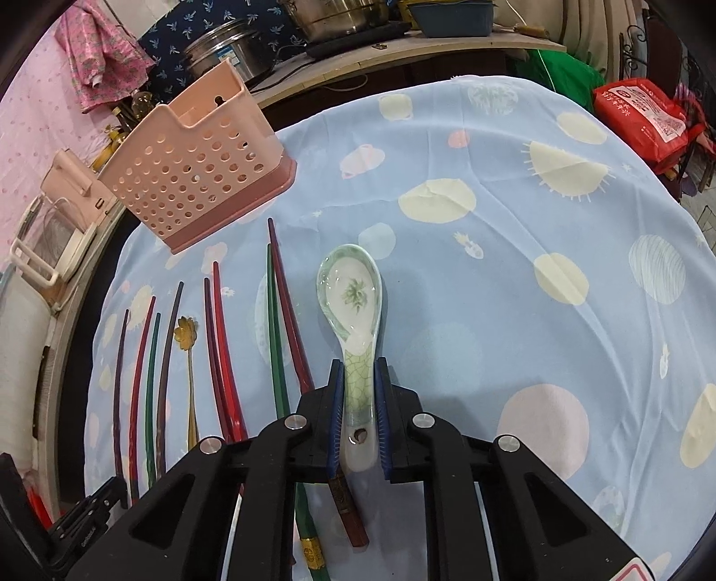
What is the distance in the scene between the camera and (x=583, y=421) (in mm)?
84

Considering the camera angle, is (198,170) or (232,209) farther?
(232,209)

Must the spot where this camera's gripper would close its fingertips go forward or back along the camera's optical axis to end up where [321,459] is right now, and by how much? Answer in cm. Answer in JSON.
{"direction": "back", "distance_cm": 6.4}

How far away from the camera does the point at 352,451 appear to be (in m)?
0.115

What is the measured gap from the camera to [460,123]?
195 mm

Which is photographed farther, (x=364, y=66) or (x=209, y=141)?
(x=364, y=66)

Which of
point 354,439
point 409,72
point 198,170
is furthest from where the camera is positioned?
point 409,72

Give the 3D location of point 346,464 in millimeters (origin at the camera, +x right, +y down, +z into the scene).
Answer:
(-7, 77, 114)

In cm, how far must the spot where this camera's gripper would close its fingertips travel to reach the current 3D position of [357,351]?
1.3

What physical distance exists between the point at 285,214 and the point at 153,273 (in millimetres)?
209

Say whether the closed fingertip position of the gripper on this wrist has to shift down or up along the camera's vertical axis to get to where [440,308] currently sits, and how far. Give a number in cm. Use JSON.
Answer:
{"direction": "up", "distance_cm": 3.3}

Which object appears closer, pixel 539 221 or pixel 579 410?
pixel 579 410

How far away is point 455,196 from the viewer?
164 millimetres

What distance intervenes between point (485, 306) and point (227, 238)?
22.9cm

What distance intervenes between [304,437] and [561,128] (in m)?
0.286

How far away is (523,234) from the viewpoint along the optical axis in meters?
0.134

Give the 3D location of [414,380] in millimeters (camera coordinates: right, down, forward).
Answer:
(26, 37, 125)

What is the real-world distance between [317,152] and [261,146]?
0.069 metres

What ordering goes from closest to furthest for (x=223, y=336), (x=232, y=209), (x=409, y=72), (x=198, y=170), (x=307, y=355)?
(x=307, y=355) → (x=223, y=336) → (x=198, y=170) → (x=232, y=209) → (x=409, y=72)

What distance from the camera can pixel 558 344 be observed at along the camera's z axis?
0.341ft

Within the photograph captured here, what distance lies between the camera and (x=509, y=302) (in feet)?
0.402

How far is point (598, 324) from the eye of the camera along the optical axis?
0.097 meters

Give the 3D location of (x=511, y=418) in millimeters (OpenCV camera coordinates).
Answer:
(66, 51, 100)

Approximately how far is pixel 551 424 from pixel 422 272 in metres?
0.103

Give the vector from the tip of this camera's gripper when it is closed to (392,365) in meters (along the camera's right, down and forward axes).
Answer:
(0.015, -0.005, 0.002)

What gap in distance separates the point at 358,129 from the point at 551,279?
23.0 centimetres

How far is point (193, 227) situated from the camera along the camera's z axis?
255mm
